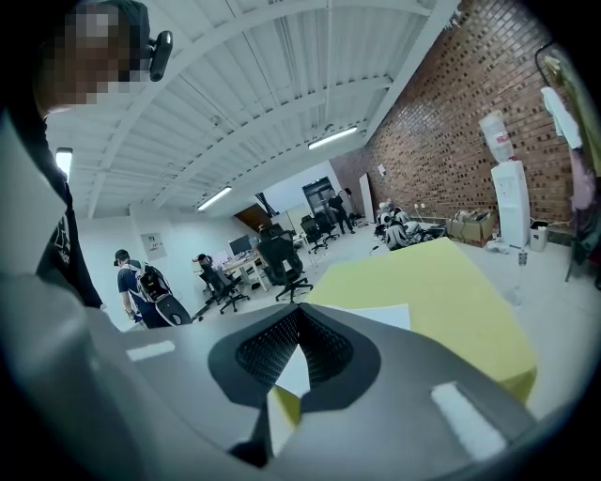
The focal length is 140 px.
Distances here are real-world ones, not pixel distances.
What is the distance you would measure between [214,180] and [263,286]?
9.497 feet

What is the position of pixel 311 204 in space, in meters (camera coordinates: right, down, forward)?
(0.359, -1.105, 5.247)

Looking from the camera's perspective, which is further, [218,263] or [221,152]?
[218,263]

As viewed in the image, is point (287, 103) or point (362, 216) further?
point (362, 216)

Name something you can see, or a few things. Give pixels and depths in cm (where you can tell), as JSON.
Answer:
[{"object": "table", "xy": [450, 291]}, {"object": "book", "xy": [380, 315], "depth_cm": 30.2}]

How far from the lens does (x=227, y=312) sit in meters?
2.348

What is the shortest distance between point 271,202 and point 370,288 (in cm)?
481.5

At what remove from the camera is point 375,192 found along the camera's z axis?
4.481 metres

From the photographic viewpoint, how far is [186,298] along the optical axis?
2.499m

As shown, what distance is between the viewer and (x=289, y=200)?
197.36 inches

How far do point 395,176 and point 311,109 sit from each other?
247.4cm

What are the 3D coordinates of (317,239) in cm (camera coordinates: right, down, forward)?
(48.3, 15.7, 421.6)

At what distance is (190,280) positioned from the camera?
110.11 inches

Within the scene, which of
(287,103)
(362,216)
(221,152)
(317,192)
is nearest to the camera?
(287,103)

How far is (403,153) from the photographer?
7.774ft

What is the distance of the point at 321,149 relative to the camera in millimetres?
3711

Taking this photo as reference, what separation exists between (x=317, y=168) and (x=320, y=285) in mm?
5251

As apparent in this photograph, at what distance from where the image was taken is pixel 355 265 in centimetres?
67.8
